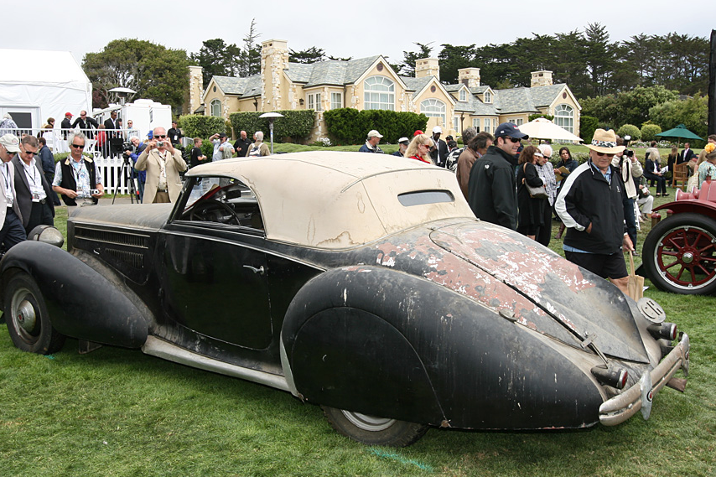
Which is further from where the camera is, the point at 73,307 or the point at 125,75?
the point at 125,75

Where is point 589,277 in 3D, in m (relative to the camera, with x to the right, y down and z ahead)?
(1.48, 0.25, 4.08)

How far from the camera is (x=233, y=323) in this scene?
4213mm

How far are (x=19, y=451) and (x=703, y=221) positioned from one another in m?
7.18

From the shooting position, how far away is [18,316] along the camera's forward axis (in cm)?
543

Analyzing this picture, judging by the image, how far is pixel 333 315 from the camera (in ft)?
11.3

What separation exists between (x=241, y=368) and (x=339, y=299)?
1112 millimetres

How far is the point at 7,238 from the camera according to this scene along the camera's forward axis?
705cm

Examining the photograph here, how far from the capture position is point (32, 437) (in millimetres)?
3841

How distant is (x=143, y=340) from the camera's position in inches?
184

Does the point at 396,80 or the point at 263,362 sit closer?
the point at 263,362

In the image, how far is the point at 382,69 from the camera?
4679cm

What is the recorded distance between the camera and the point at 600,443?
12.2 ft

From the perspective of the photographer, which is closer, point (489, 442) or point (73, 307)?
point (489, 442)

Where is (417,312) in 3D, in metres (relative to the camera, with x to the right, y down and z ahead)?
(0.30, 0.37, 3.24)

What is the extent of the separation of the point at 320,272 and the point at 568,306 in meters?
1.43

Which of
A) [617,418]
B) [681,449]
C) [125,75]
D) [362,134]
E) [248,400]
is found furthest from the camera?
[125,75]

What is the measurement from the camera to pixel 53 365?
16.8 ft

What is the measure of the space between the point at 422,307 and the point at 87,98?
2270 cm

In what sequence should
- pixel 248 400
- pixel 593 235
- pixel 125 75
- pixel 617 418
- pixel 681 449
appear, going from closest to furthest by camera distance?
1. pixel 617 418
2. pixel 681 449
3. pixel 248 400
4. pixel 593 235
5. pixel 125 75

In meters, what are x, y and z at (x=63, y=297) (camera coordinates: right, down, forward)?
(-2.27, 0.45, 4.87)

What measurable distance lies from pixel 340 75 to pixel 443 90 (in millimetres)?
9622

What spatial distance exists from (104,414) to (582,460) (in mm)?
2989
